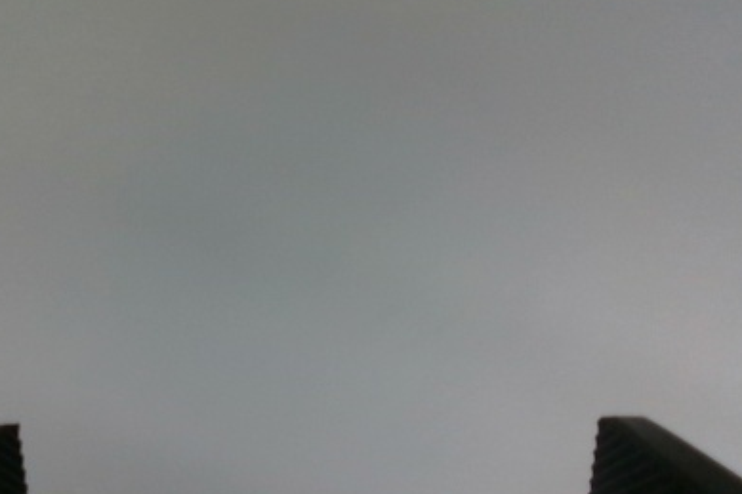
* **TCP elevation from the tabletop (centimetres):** 22
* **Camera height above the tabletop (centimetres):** 35
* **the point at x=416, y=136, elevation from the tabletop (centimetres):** 0
